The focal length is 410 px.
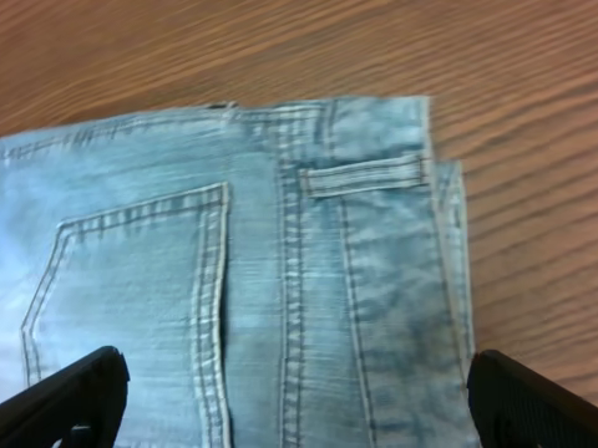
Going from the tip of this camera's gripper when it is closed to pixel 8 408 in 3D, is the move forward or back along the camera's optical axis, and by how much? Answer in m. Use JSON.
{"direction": "back", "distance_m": 0.032}

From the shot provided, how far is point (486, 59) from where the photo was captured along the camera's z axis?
0.213 metres

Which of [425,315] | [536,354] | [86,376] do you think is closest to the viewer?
[86,376]

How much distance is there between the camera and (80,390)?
0.076m

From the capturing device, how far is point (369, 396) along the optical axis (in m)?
0.164

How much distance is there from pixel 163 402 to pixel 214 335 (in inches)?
1.68

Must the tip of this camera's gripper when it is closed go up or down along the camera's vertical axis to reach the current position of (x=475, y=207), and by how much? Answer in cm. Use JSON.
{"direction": "up", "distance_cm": 4.3}

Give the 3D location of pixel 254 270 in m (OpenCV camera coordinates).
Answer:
(-0.021, 0.022, 0.190)

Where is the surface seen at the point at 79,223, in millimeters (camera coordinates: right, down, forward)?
(-125, 0, 229)

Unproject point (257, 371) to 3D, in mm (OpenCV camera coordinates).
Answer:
(-19, 66, 181)

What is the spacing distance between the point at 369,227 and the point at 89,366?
118 millimetres

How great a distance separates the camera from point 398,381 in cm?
16.2

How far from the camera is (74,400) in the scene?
7.3 centimetres

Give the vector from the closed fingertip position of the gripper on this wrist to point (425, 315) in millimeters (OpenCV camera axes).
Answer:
(52, 3, 69)

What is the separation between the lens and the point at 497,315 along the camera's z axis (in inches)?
7.54

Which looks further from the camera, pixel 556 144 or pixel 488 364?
pixel 556 144

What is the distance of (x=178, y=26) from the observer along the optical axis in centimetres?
25.6

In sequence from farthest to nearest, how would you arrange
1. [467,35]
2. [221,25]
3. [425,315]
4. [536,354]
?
[221,25] → [467,35] → [536,354] → [425,315]

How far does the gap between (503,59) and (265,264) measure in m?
0.164

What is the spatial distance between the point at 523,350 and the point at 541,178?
0.083 metres

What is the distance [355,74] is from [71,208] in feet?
0.588

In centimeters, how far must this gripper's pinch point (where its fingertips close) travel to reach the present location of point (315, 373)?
8.2

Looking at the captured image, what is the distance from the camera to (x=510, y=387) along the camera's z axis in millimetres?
78

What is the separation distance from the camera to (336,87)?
227 millimetres

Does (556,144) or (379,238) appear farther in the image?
(556,144)

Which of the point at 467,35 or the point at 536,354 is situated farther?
the point at 467,35
